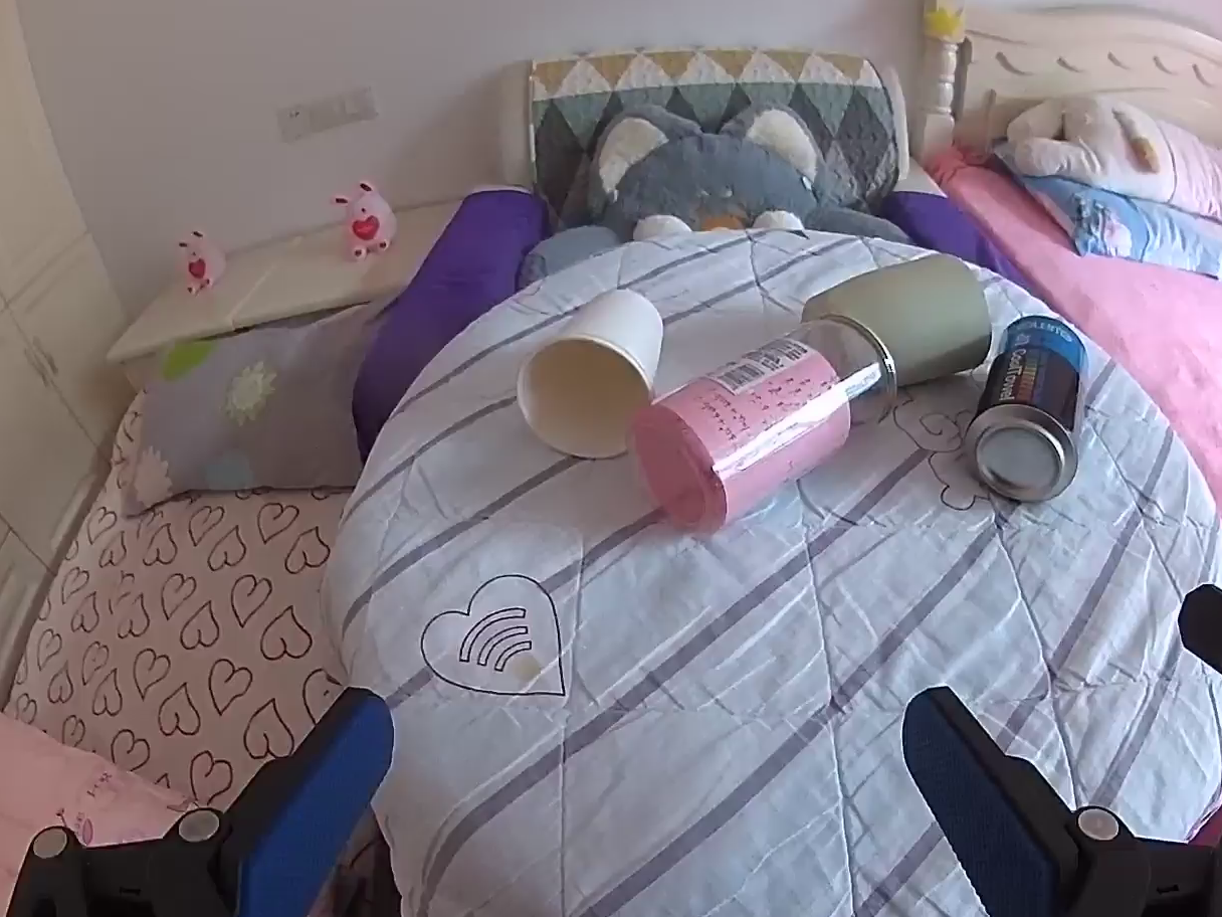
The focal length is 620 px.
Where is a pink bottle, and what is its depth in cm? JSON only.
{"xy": [749, 427], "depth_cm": 26.2}
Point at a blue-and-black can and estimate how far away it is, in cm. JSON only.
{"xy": [1022, 431], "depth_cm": 26.7}
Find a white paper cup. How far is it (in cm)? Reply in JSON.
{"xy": [582, 390], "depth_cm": 31.8}
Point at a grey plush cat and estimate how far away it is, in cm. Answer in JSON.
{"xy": [659, 177], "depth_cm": 87.7}
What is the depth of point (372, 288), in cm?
101.0
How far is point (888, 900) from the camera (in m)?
0.183
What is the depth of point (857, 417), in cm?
31.4
